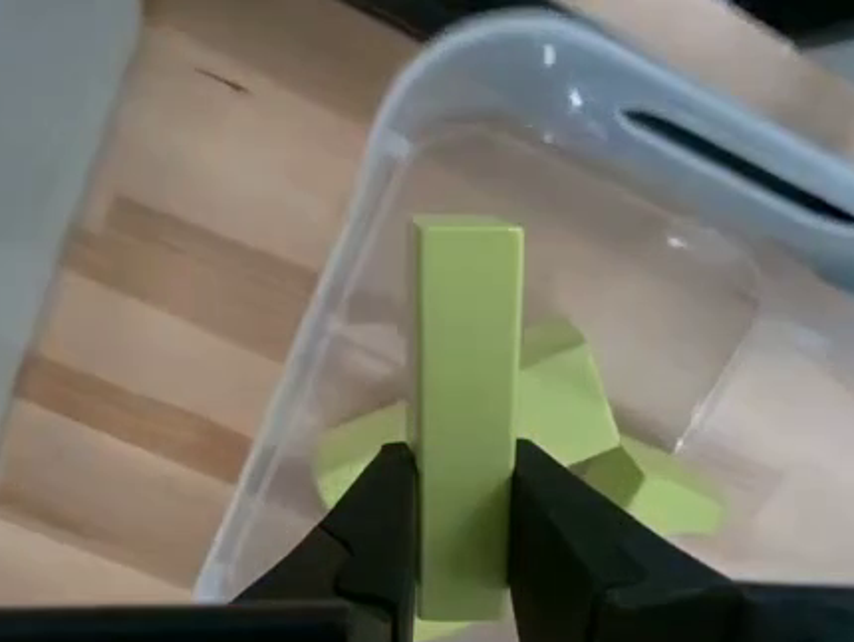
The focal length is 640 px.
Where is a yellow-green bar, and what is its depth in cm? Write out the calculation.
Position in the image: (467, 249)
Edges: (456, 620), (469, 218)
Apparent span = sqrt((469 - 456)**2 + (620 - 218)**2) = 402 px
Real span ~ 5.7 cm
Distance from the camera = focal length * real span / apparent span = 640 * 5.7 / 402 = 9.1 cm
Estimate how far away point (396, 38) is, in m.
0.169
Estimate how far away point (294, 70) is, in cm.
17.1
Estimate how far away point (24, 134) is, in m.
0.170
